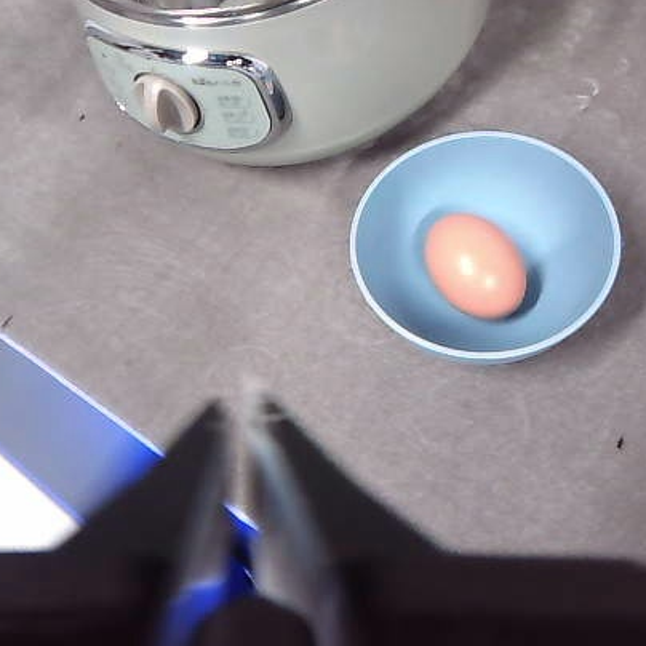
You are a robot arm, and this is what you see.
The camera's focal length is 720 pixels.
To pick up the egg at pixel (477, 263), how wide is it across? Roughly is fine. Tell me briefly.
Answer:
A gripper closing on the egg at pixel (477, 263) needs an opening of about 2 in.
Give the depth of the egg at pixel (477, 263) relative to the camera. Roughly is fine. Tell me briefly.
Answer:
The egg at pixel (477, 263) appears at a camera distance of 14 in.
